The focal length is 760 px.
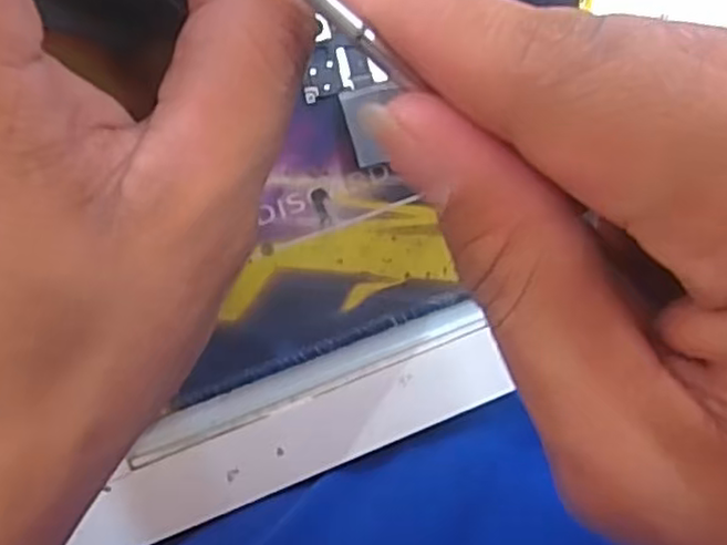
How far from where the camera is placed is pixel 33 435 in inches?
4.65

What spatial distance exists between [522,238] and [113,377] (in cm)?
6.7

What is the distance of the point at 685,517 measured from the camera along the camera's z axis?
10.4 centimetres

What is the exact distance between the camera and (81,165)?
4.38 inches

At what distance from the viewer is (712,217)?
0.299ft

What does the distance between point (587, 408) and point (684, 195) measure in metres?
0.034

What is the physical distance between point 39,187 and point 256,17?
1.73 inches

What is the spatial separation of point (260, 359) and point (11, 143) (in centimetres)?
17.4

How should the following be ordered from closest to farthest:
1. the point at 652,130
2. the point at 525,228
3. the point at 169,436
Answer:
1. the point at 652,130
2. the point at 525,228
3. the point at 169,436

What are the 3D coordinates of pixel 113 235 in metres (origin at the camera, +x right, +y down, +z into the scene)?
(-0.037, -0.006, 0.115)

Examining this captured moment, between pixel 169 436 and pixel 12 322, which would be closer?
pixel 12 322

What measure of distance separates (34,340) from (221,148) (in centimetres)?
4.0

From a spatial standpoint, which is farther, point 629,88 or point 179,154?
point 179,154

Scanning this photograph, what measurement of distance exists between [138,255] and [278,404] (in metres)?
0.160

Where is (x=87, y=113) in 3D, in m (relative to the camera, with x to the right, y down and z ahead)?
(-0.041, -0.024, 0.115)

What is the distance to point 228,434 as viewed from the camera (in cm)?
26.8

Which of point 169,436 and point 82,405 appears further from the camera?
point 169,436

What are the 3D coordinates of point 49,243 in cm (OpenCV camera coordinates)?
(-4.3, -0.4, 10.6)

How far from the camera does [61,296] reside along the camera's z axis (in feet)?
0.359

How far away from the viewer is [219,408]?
0.873ft

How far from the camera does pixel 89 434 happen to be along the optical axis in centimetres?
12.4

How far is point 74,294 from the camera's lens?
0.364ft

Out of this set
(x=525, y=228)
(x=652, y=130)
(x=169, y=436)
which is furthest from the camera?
(x=169, y=436)
